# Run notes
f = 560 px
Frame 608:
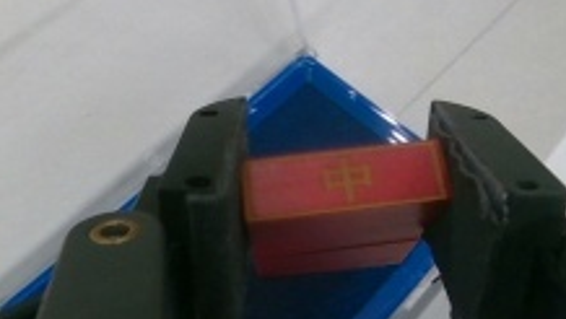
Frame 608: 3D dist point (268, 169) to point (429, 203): 3 cm
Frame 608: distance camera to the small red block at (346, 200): 10 cm
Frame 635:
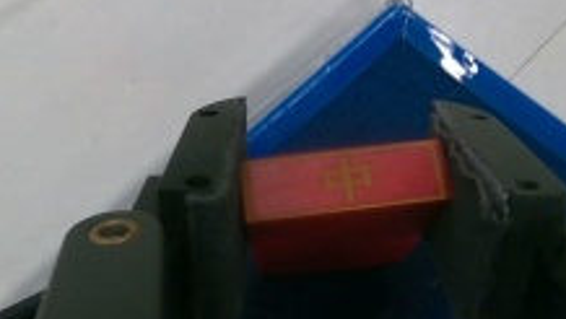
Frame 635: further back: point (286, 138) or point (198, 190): point (286, 138)
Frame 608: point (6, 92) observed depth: 21 cm
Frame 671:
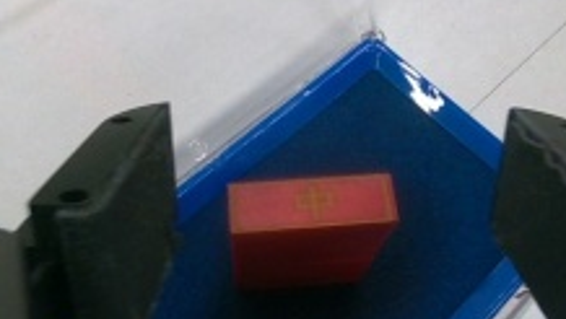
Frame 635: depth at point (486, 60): 17 cm
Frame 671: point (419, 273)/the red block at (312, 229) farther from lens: point (419, 273)
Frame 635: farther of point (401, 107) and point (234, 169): point (401, 107)
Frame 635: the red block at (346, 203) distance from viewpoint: 10 cm
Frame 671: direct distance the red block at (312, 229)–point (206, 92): 10 cm
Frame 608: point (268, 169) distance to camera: 10 cm
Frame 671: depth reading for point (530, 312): 16 cm
